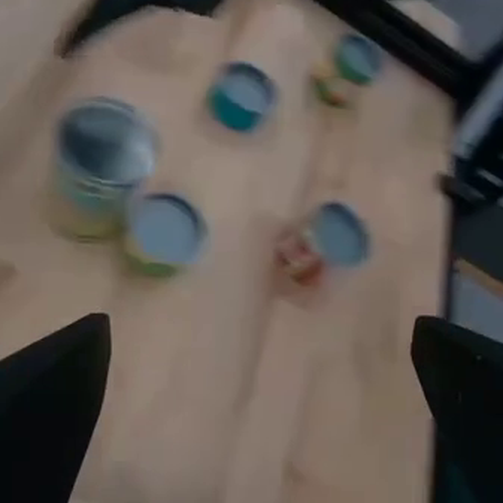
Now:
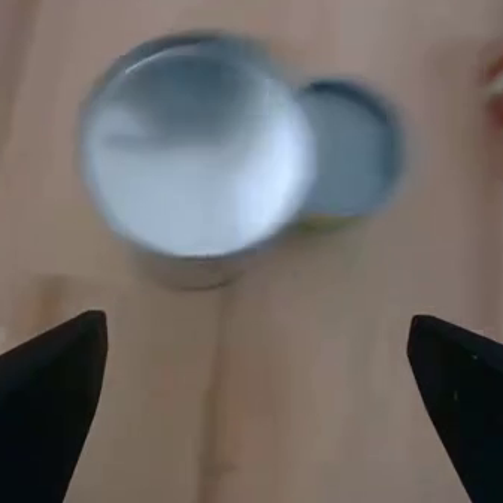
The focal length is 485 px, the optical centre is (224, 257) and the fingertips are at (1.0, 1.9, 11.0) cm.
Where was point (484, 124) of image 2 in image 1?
[272, 262]
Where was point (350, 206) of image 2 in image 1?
[163, 256]
